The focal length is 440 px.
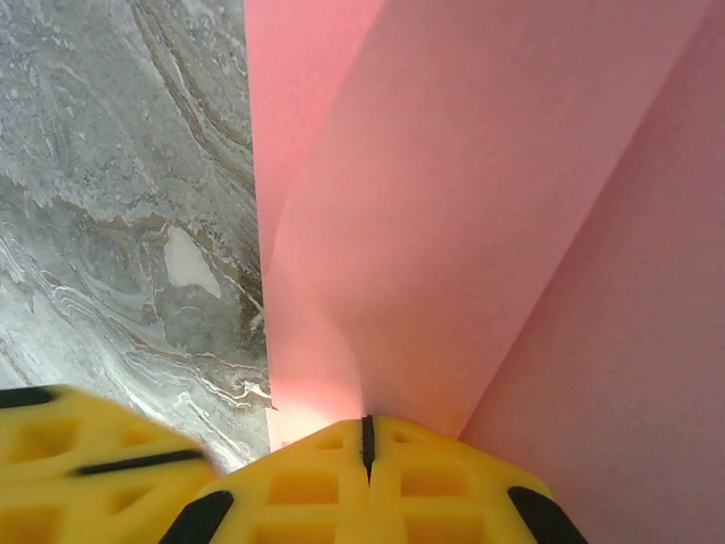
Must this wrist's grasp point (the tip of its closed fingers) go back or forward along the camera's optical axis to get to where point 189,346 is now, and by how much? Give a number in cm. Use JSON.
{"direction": "forward", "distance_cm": 3.4}

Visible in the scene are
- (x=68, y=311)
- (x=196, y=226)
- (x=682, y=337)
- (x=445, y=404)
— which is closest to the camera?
(x=682, y=337)

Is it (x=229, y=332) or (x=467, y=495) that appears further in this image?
(x=229, y=332)

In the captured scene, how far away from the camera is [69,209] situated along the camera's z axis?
0.140 m

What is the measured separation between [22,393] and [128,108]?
0.219 ft

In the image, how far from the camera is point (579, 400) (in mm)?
66

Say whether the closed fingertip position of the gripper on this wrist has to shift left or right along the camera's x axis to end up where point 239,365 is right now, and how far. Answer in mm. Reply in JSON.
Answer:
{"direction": "left", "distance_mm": 34}

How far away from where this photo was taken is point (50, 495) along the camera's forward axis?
7.1cm

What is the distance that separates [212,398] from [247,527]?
0.081m

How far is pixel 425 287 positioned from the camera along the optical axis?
75mm

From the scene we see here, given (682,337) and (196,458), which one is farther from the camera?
(196,458)

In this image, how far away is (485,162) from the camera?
0.204 feet

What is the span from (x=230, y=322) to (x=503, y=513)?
0.254 ft

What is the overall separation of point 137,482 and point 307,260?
0.049 m

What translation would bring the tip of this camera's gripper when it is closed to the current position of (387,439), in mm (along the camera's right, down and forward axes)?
(3, -6, -14)

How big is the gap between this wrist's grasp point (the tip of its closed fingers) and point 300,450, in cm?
2.2

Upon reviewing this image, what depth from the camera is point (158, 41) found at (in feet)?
0.295

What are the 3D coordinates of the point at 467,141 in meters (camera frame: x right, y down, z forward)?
(0.015, -0.019, 0.062)

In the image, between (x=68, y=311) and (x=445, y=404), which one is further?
(x=68, y=311)

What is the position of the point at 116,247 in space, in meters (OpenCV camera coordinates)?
(-0.074, -0.007, 0.131)

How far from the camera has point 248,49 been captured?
77mm

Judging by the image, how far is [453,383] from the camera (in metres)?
0.079

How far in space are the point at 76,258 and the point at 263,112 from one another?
0.358 feet

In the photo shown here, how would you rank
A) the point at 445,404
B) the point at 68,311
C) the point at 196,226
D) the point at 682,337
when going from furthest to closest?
the point at 68,311 → the point at 196,226 → the point at 445,404 → the point at 682,337

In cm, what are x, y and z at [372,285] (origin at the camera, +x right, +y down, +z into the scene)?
(0.1, 0.2, 8.1)

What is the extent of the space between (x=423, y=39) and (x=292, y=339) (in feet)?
0.217

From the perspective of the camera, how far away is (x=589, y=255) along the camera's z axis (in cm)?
5.8
